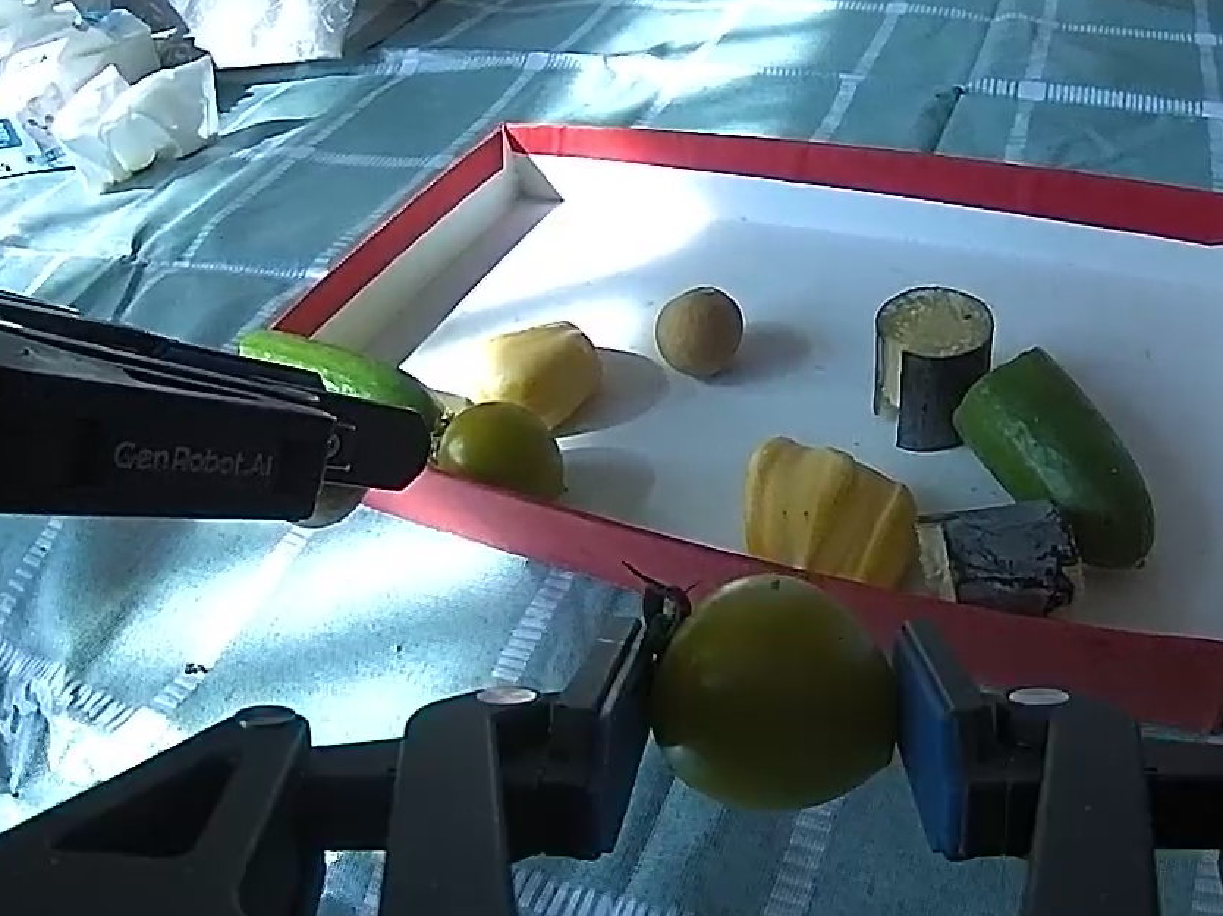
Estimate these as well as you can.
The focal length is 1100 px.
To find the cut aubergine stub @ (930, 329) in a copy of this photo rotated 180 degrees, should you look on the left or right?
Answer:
left
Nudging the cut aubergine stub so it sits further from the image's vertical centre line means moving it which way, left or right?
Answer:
right
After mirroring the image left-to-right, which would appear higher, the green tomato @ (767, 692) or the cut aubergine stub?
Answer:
the cut aubergine stub
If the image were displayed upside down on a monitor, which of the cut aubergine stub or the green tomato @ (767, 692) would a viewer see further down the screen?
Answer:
the cut aubergine stub
